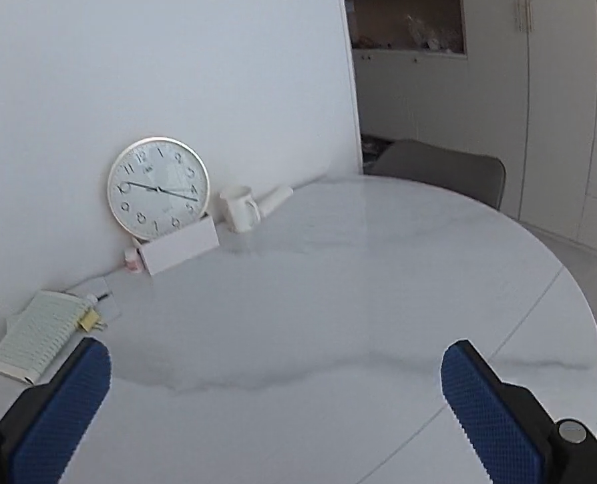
**Tell me whether the surface at (506, 269) is closer to the camera than the white mug at (240, 209). Answer yes or no.**
yes

**I need the actual distance from the grey chair at (443, 172) to the clock at (157, 183), not the on-screen one. Reply in plain English.**
The distance from the grey chair at (443, 172) to the clock at (157, 183) is 30.6 inches.

**Find the distance between the notepad at (39, 335) and the white mug at (240, 209). Reply in plain English.**
The real-world distance between the notepad at (39, 335) and the white mug at (240, 209) is approximately 22.2 inches.

**Give the depth of the round white marble table at (316, 402) relative to the camera. Reply in plain English.**
The range from the camera to the round white marble table at (316, 402) is 22.3 inches.

**Please report the distance between the lens and the notepad at (39, 335). Reply in plain English.**
The notepad at (39, 335) lies at roughly 28.2 inches from the camera.

**Measure the straight-line distance from the surface at (485, 132) to the surface at (9, 23). Reply in plain English.**
The estimated distance from the surface at (9, 23) to the surface at (485, 132) is 89.1 inches.

**Which is at less depth: the grey chair at (443, 172) or the clock at (157, 183)? Reply in plain English.**
Comparing how far the grey chair at (443, 172) and the clock at (157, 183) are from the camera, the nearer is the clock.

**Is the white box at (179, 249) farther from the camera than the surface at (485, 132), or is it the other way around? Reply in plain English.**
Of the pair the white box at (179, 249) and the surface at (485, 132), the one farther out is the surface at (485, 132).

